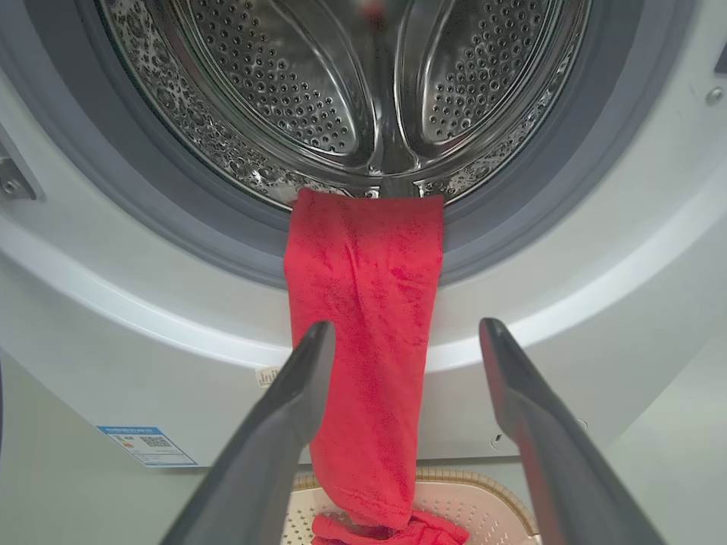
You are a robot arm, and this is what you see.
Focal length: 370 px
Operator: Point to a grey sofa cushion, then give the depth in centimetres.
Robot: I can't spot any grey sofa cushion.
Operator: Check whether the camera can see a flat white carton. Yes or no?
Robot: No.
Operator: Point to the hanging fabric, then give the depth in centimetres.
Robot: <362, 303>, 21.8 centimeters
Operator: distance camera the point at <190, 294>
Robot: 25.9 centimeters or so.
